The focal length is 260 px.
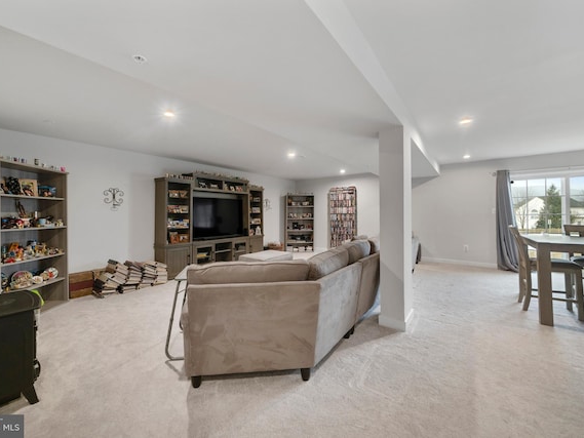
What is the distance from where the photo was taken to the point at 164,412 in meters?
1.52

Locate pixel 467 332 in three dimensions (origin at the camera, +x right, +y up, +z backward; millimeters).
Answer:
(1694, -1107, -2618)

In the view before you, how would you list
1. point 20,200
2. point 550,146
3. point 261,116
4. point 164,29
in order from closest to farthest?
point 164,29
point 261,116
point 20,200
point 550,146

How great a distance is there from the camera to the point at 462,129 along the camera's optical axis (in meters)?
3.58

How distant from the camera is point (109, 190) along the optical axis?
160 inches

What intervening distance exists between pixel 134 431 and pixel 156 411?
15 cm

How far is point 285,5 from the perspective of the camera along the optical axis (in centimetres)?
111

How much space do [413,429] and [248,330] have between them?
3.50ft

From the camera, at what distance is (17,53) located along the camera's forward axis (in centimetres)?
171

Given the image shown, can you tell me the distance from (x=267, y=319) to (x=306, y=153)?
11.7ft

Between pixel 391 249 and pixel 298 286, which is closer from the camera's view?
pixel 298 286

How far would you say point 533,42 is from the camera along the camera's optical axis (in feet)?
5.92

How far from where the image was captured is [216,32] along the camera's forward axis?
4.24 ft

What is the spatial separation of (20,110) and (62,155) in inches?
43.7

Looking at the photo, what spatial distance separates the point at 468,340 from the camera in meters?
2.48

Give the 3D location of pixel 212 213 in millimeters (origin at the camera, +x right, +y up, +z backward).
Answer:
(-1742, 112, -5627)

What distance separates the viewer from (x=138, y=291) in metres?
3.81

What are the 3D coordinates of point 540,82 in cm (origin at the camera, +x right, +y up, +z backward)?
(213, 118, -235)

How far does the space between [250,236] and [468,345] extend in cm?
480

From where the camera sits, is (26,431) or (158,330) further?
(158,330)

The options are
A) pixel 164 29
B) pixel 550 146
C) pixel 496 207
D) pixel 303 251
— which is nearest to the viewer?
pixel 164 29

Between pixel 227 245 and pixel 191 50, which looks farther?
pixel 227 245

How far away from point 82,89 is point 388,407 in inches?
133
